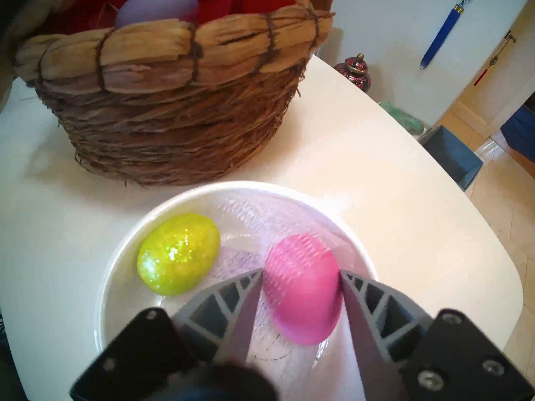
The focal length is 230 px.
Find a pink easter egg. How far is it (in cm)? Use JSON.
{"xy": [302, 289], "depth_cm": 11.1}
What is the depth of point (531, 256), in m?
1.455
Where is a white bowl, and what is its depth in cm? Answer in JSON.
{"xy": [319, 382], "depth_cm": 12.2}
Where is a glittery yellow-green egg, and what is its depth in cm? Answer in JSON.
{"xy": [177, 254], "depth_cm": 10.7}
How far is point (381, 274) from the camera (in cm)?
18.8
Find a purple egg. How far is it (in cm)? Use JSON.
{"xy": [169, 1], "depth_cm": 10.6}
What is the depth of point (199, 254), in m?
0.111
